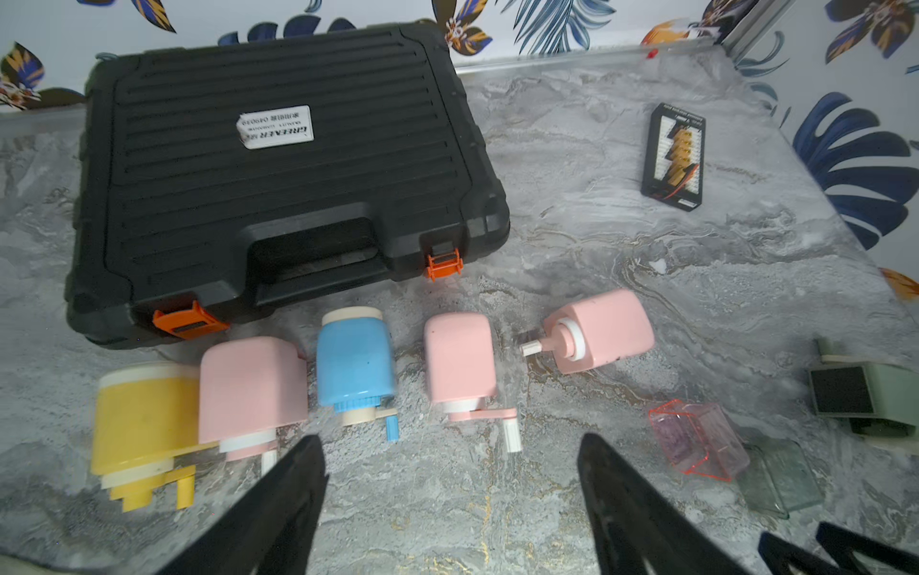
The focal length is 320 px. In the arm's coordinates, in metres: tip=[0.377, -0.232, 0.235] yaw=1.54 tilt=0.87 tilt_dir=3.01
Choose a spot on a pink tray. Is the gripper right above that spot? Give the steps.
Pink tray: at (697, 441)
Spot straight below the gripper: (426, 429)
Error right in the image ≈ 0.267 m
Error up in the image ≈ -0.013 m
Image right, in the arm's axes = (cos(yaw), sin(yaw)) = (cos(1.54), sin(1.54)) = (0.031, 1.000)
Image up, in the arm's axes = (-sin(yaw), cos(yaw)) = (-1.000, 0.031)
Move = error right × image right + error up × image up = 0.267 × (0.031, 1.000) + (-0.013) × (-1.000, 0.031) = (0.021, 0.267) m
Goal = tip + move = (0.377, -0.232) + (0.021, 0.267) = (0.398, 0.035) m
Distance to move = √(0.021² + 0.267²) = 0.268 m
Lined up (within 0.02 m)? 0.268 ≥ 0.02, so no
